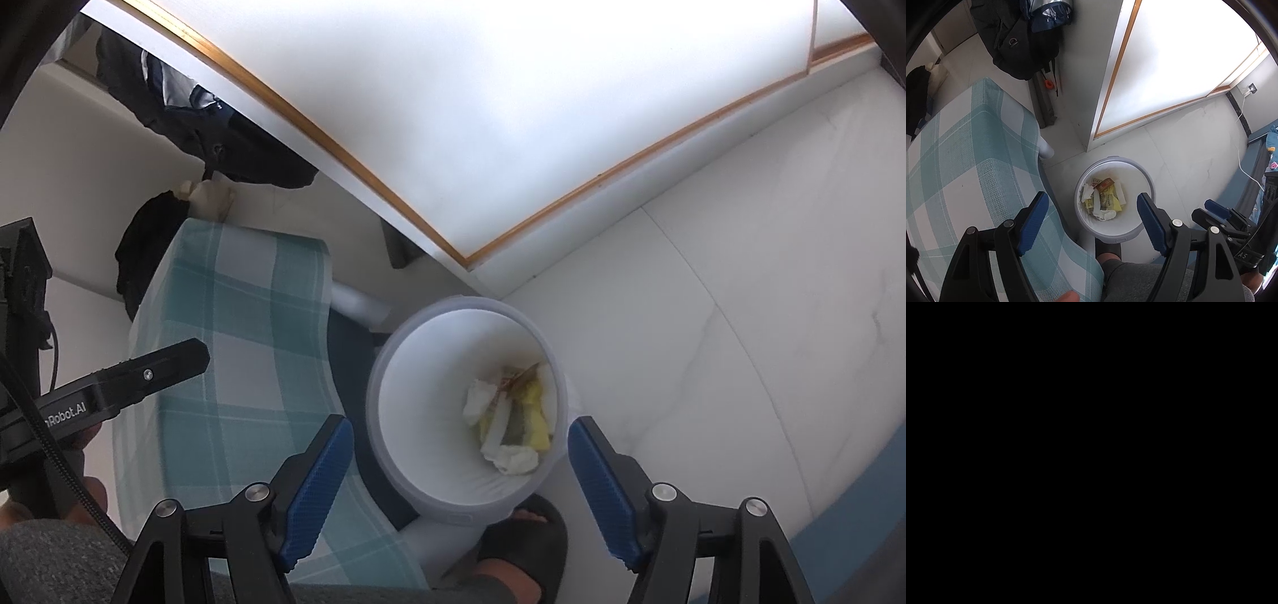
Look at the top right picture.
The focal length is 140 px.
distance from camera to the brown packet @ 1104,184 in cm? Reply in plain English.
The depth is 49.6 centimetres.
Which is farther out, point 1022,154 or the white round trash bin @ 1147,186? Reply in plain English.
The white round trash bin @ 1147,186, by depth.
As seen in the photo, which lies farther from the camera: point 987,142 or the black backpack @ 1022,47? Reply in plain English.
The black backpack @ 1022,47 sits farther back.
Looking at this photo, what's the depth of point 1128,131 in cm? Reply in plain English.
Somewhere near 60.1 centimetres.
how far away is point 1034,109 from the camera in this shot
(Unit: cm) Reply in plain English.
Roughly 59.3 centimetres from the viewpoint.
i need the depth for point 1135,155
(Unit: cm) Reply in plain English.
Around 59.7 centimetres.
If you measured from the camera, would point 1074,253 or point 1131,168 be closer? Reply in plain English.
I'd say point 1074,253.
